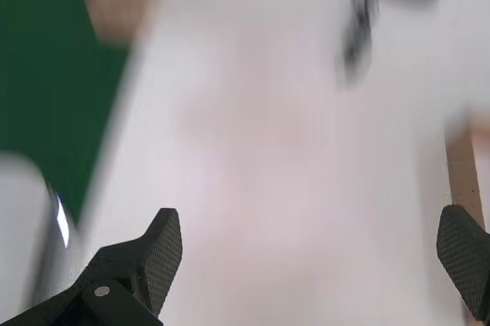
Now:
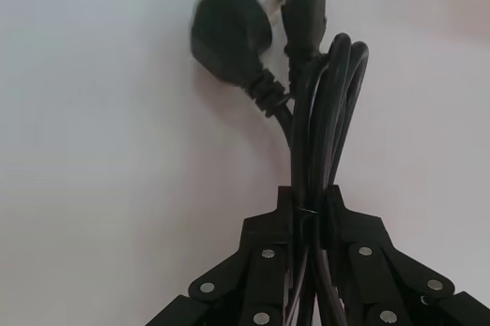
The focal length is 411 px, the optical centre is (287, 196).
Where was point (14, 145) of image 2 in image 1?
out of view
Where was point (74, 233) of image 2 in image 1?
out of view
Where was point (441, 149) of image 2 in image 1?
out of view
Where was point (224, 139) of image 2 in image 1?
out of view
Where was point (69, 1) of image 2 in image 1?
out of view
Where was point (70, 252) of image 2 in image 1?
out of view
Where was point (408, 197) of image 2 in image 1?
out of view
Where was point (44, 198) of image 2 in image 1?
out of view
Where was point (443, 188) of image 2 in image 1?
out of view
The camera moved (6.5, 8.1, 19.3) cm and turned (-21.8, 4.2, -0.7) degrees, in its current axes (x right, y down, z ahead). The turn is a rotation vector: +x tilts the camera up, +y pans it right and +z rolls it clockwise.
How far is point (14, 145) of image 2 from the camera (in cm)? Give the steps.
Match in image 1: out of view, so can't triangulate
Depth ≈ 17.1 cm
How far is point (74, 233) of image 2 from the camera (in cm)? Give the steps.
Match in image 1: out of view, so can't triangulate
Depth ≈ 17.6 cm
